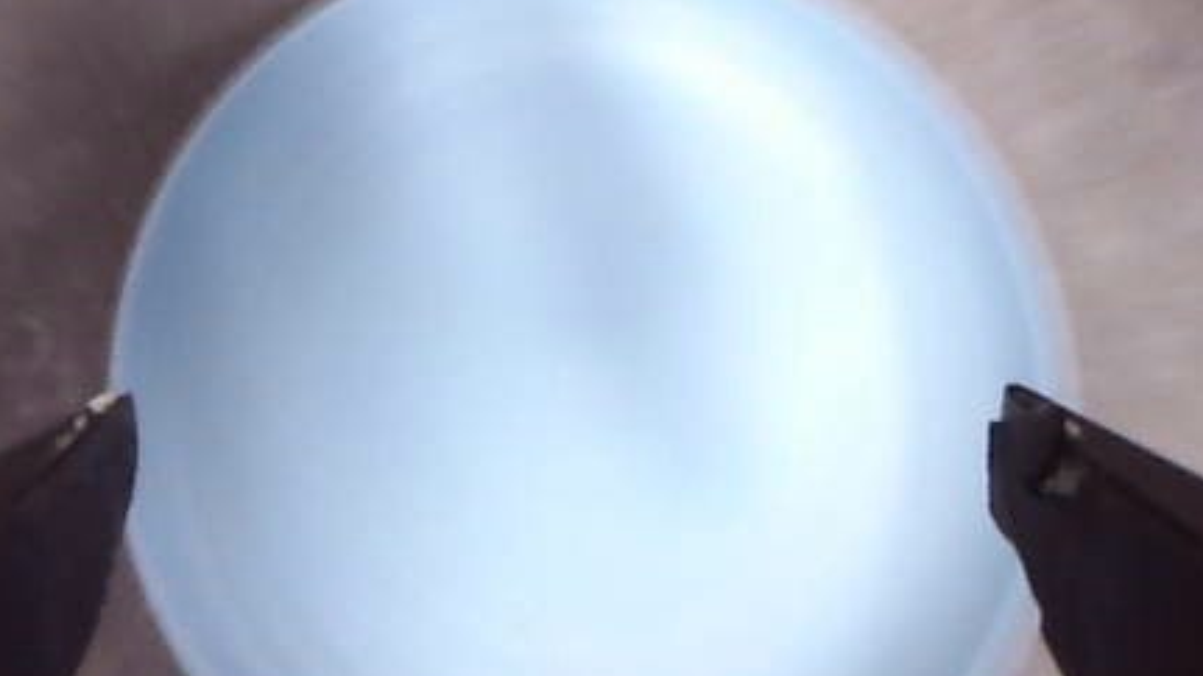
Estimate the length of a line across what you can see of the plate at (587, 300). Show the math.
Actual span ~ 20.7 cm
Edge pixels: (115, 385), (1067, 385)
Span in pixels = 1067 - 115 = 952 px
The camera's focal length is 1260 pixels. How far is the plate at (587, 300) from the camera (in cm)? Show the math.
Distance from the camera = focal length * actual span / span in pixels = 1260 * 20.7 / 952 = 27.4 cm
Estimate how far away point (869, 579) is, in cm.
28.3
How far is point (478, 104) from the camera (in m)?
0.300
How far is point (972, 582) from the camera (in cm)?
28.1
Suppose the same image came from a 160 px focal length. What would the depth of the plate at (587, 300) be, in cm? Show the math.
Distance from the camera = focal length * actual span / span in pixels = 160 * 20.7 / 952 = 3.5 cm
